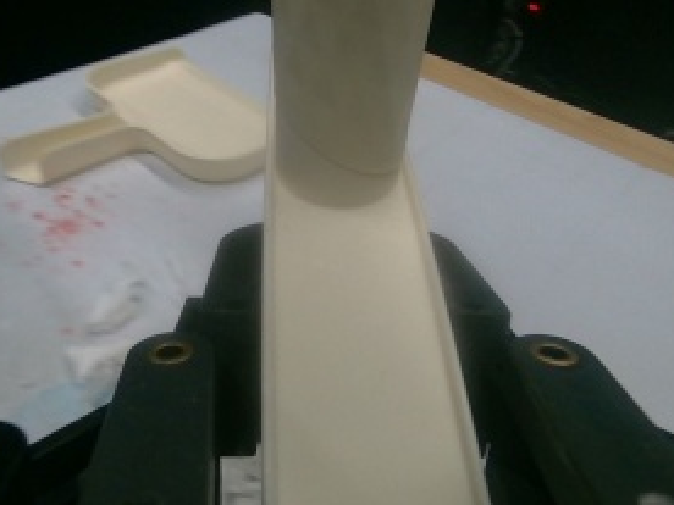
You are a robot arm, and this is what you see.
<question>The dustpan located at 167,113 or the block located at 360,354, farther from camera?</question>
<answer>dustpan</answer>
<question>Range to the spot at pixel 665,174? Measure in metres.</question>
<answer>0.387</answer>
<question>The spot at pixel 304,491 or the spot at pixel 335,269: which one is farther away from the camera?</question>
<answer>spot at pixel 335,269</answer>
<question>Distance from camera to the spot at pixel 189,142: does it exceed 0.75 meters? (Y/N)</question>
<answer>N</answer>
